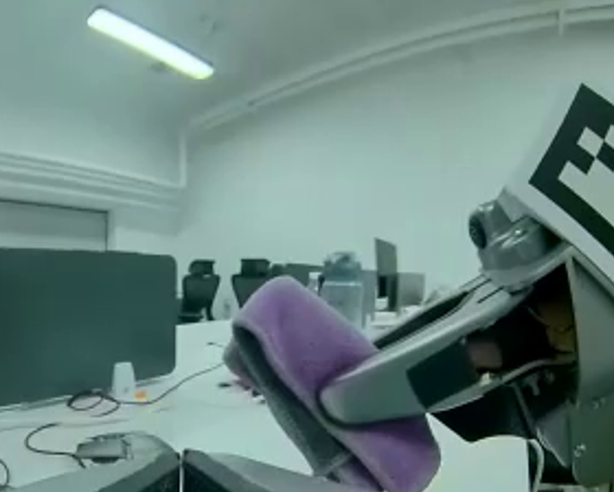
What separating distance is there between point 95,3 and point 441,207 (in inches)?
132.01

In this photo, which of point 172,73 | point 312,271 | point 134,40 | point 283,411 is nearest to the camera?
point 283,411

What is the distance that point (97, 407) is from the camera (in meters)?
0.399

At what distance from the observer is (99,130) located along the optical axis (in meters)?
3.044

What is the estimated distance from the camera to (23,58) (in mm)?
2316

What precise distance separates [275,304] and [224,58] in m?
3.826

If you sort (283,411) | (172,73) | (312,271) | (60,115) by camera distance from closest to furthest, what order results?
(283,411) < (312,271) < (60,115) < (172,73)

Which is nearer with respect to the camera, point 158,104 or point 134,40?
point 134,40

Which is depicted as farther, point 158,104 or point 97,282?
point 158,104

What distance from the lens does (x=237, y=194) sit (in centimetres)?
360.6

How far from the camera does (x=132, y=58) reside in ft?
9.400

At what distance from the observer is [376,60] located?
9.760 ft

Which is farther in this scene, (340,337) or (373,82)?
(373,82)

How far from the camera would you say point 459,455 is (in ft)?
1.277

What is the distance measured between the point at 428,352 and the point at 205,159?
13.246ft

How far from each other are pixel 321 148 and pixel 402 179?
31.79 inches

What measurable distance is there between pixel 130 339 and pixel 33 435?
244mm

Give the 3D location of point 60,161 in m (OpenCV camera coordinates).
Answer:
(-2.246, -0.905, 2.550)

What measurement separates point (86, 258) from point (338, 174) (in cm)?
292.8

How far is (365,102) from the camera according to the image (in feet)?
10.429

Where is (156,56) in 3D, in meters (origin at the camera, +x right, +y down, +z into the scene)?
(-1.099, -1.615, 2.401)

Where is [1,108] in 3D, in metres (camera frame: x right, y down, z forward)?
(-2.677, -1.451, 2.148)

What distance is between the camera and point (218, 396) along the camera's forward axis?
0.533 meters
